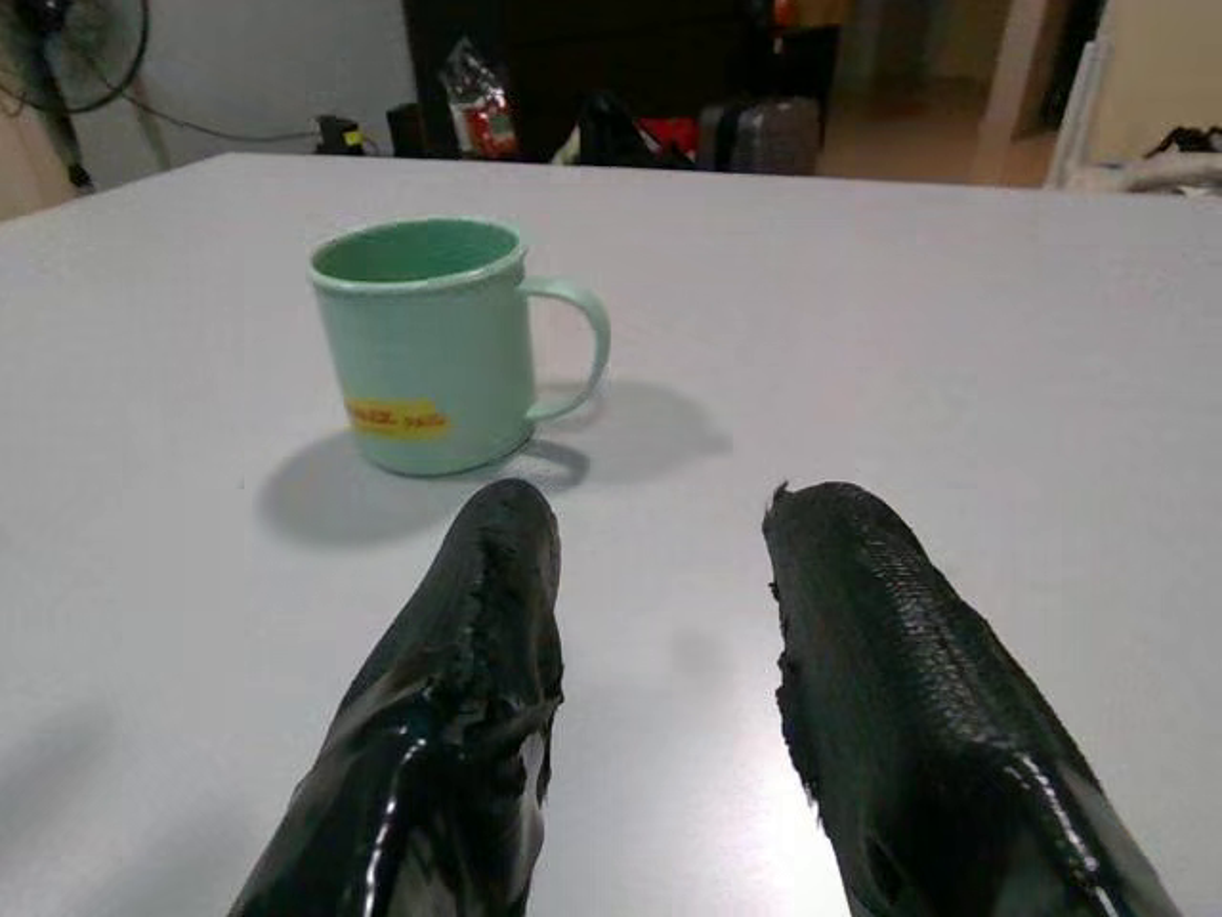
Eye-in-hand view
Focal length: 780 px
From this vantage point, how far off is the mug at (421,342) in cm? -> It's about 25.9 centimeters away.
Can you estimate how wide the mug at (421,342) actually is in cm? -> Looks like 9.4 centimeters.
